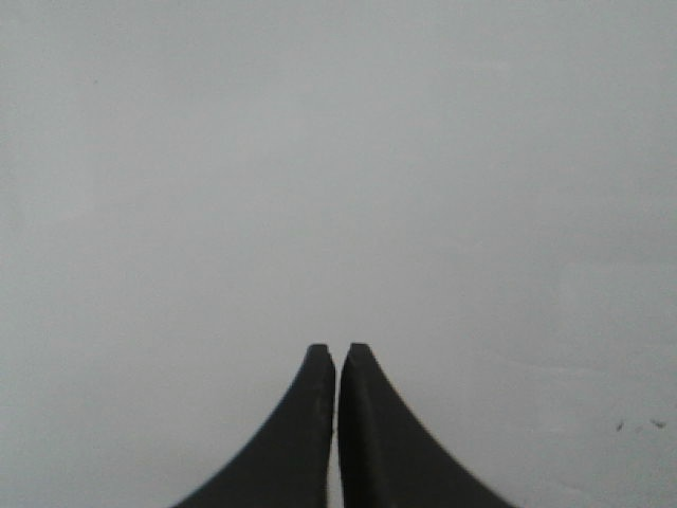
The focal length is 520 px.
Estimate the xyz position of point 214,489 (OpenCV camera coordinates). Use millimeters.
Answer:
(-15, 31, 64)

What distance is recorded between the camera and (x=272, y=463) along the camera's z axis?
0.070 meters

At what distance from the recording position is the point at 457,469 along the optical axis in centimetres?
7.1

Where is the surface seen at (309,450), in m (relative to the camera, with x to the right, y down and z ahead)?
(-0.004, 0.030, 0.073)

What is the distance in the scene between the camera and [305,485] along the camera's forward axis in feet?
0.213

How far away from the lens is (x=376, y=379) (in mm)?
97

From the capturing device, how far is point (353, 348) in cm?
11.0

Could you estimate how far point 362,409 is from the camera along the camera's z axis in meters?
0.086

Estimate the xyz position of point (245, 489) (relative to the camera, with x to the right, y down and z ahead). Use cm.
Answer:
(-1.1, 3.1, 6.4)

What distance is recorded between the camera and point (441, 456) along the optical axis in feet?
0.241

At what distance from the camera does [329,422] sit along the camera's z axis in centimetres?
8.5

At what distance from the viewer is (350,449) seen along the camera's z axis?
90 mm
